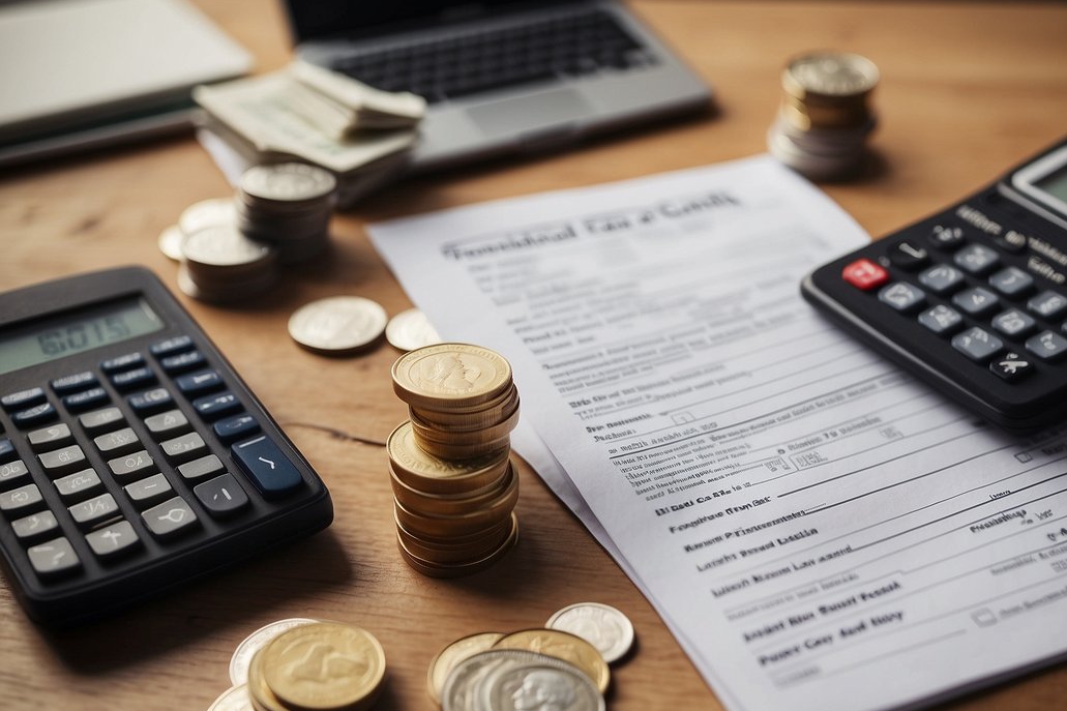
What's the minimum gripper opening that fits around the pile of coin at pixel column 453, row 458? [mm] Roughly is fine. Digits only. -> 25
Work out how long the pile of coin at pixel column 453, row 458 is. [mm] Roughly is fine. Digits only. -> 47
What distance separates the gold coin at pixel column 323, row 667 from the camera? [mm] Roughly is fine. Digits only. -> 310
